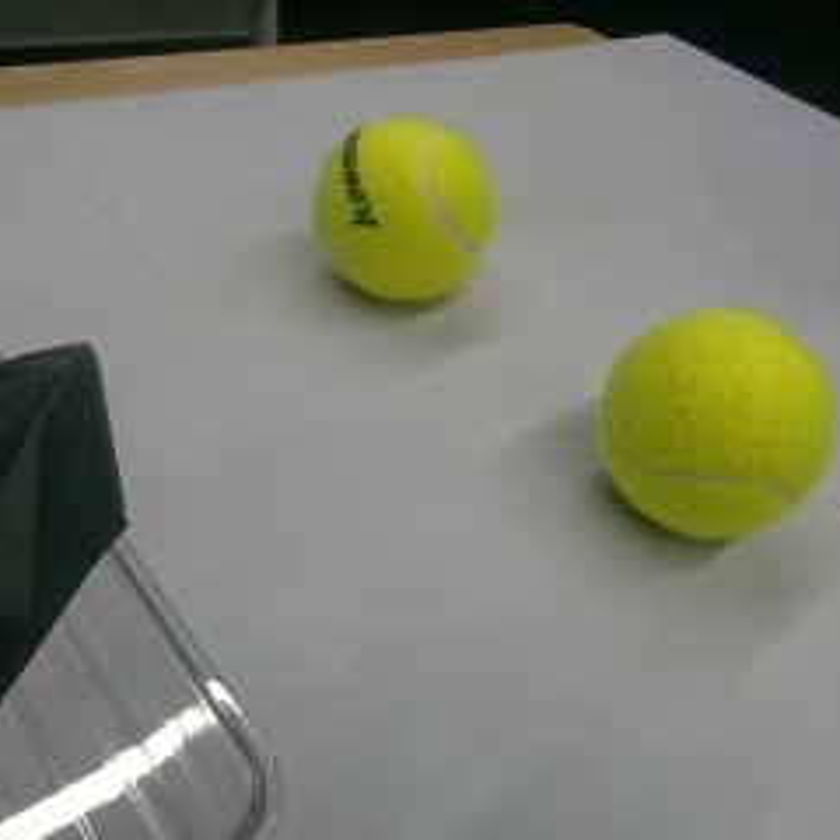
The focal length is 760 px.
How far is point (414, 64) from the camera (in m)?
0.505
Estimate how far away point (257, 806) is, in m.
0.092
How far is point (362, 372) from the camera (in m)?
0.268
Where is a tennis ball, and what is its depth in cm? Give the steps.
Location: (719, 400)
Edges: (600, 423), (831, 423)
Apparent size = 831 - 600 = 231 px
Real size ≈ 6.2 cm
Depth = focal length * real size / apparent size = 760 * 6.2 / 231 = 20.4 cm
